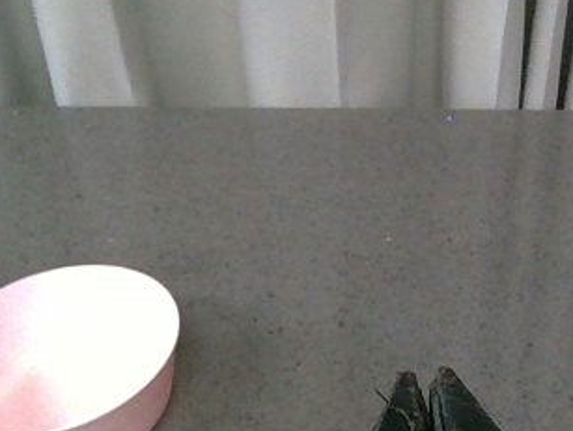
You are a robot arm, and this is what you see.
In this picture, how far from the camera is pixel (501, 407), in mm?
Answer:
370 millimeters
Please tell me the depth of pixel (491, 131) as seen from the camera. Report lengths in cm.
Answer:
63.7 centimeters
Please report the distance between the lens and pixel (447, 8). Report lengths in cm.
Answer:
62.9 centimeters
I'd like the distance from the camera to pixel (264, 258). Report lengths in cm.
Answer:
49.4 centimeters
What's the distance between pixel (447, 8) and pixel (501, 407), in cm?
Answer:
38.0 centimeters
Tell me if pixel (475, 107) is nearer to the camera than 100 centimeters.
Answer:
yes
